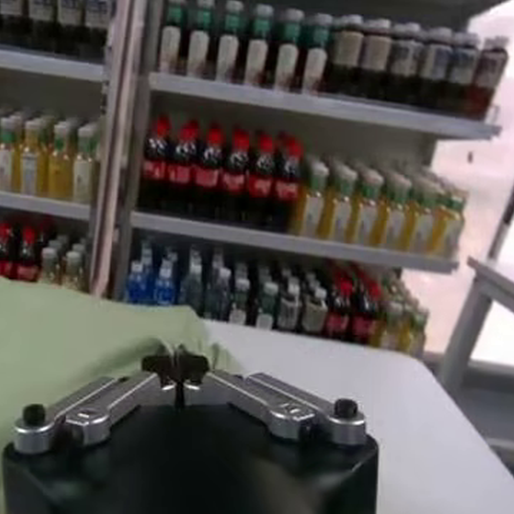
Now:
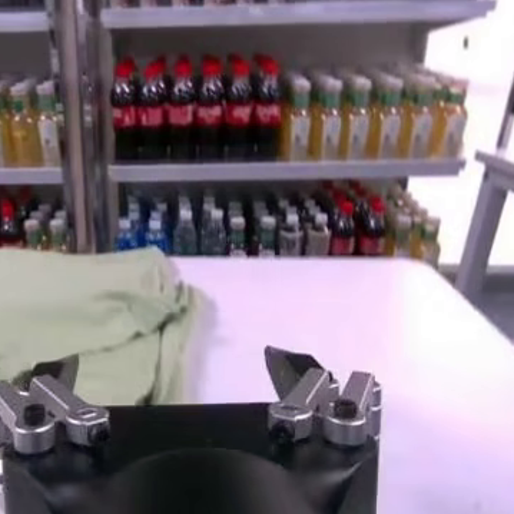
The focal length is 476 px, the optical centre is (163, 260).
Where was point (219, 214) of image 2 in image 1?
[227, 273]
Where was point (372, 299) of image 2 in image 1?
[371, 387]
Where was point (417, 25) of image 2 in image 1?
[428, 135]
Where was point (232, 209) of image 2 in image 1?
[239, 270]
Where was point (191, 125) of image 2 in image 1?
[215, 188]
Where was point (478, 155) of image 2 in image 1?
[471, 261]
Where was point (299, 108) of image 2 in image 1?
[315, 189]
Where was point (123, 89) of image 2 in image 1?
[158, 145]
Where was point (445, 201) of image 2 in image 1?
[435, 296]
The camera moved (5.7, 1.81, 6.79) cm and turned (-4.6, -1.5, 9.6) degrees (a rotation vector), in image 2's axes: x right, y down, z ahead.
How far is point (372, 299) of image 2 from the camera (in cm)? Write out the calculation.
In image 1: (371, 387)
Lens distortion: small
Corrected for the turn = (371, 387) rotated by (4.6, 1.5, -9.6) degrees = (398, 311)
Parallax in x = 398 - 372 = 26 px
Pixels from centre = 398 - 163 = 235 px
Depth = (focal length · move right - pixels from centre · move ahead) / parallax = (476 · 5.7 - 235 · 6.79) / 26 = (2713.2 - 1595.65) / 26 = 1117.55 / 26 = 43.0 cm
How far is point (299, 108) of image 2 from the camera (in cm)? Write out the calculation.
In image 1: (315, 189)
Lens distortion: small
Corrected for the turn = (315, 189) rotated by (4.6, 1.5, -9.6) degrees = (314, 123)
Parallax in x = 314 - 299 = 15 px
Pixels from centre = 314 - 163 = 151 px
Depth = (focal length · move right - pixels from centre · move ahead) / parallax = (476 · 5.7 - 151 · 6.79) / 15 = (2713.2 - 1025.29) / 15 = 1687.91 / 15 = 112.5 cm
